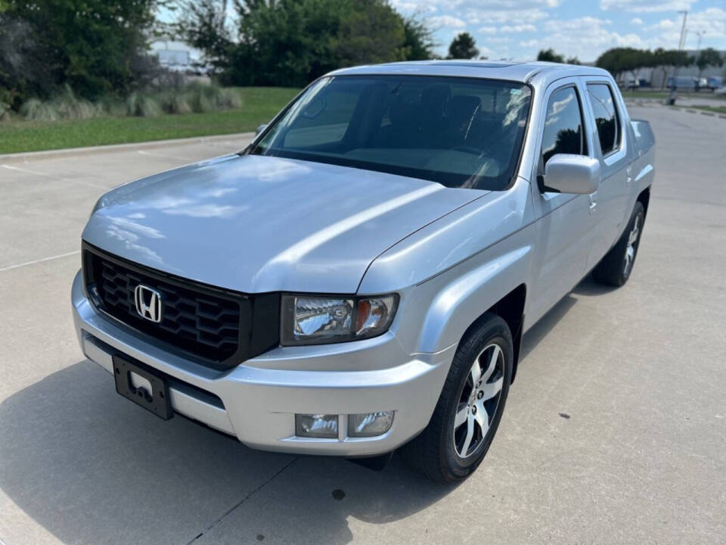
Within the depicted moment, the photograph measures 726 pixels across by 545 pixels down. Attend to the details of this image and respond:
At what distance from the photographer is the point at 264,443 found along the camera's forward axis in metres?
2.34

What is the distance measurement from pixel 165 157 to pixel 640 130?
336 inches

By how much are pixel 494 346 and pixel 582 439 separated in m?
0.87

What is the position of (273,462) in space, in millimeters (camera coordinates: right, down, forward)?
(-429, 907, 3039)

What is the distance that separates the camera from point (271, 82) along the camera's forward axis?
129 feet

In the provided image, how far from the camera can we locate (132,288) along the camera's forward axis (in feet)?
8.55

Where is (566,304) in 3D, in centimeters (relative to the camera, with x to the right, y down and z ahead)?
(169, 27, 526)

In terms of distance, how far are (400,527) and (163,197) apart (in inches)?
69.9

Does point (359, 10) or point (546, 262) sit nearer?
point (546, 262)

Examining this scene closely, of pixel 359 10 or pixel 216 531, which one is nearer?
pixel 216 531

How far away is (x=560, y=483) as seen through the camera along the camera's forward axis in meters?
2.95

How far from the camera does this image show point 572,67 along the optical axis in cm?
418

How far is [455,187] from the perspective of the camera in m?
3.01

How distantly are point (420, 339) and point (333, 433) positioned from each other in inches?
18.5

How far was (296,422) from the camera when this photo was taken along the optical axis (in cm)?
230

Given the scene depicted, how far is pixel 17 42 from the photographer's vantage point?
17.0 m

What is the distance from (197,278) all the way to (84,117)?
16.6 meters

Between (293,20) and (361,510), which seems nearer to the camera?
(361,510)

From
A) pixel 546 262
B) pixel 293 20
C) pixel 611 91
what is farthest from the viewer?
pixel 293 20

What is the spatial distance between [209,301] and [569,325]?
10.8ft

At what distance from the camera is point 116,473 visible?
2893 mm

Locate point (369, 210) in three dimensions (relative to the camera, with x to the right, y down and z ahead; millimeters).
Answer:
(27, -257, 2650)

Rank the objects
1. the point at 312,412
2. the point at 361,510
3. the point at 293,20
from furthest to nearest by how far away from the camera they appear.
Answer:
the point at 293,20 > the point at 361,510 > the point at 312,412
